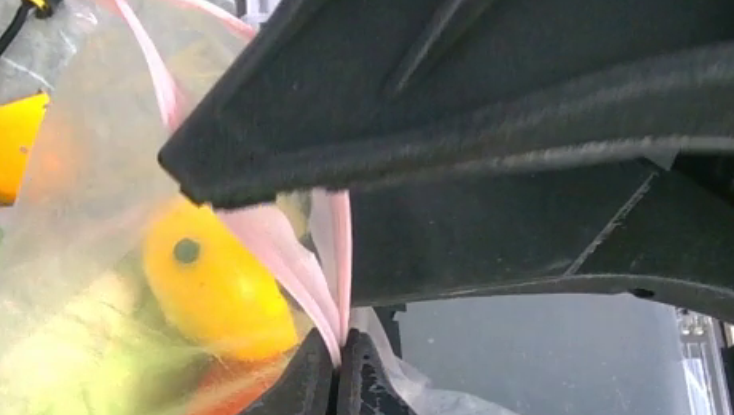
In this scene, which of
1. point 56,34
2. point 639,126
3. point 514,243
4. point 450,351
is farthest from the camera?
point 450,351

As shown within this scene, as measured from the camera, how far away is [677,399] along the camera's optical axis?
2.316 ft

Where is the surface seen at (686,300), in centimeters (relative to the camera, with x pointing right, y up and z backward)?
(7.1, -2.1, -14.9)

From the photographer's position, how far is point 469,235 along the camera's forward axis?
0.153 m

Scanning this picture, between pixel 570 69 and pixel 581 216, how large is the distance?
62 mm

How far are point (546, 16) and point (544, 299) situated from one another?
22.02 inches

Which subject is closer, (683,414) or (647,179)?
(647,179)

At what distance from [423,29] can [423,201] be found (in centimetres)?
6.1

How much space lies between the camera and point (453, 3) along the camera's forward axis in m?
0.098

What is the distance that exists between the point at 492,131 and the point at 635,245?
70 millimetres

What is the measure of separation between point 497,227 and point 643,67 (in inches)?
2.80

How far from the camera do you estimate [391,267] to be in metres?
0.153

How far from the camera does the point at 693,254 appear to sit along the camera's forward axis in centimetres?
14.4

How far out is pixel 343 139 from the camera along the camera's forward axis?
9.9cm

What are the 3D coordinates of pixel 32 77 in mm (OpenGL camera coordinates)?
(-202, 78, -424)

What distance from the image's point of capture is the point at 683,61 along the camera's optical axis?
83 millimetres

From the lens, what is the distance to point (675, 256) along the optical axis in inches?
5.68

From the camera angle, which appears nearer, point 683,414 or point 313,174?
point 313,174

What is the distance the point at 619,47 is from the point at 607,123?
13 millimetres

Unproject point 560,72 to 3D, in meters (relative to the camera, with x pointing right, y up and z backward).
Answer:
(0.027, 0.018, -0.096)

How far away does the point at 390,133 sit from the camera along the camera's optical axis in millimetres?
98

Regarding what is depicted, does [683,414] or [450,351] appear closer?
[450,351]

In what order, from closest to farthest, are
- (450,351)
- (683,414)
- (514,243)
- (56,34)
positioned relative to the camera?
(514,243), (56,34), (450,351), (683,414)
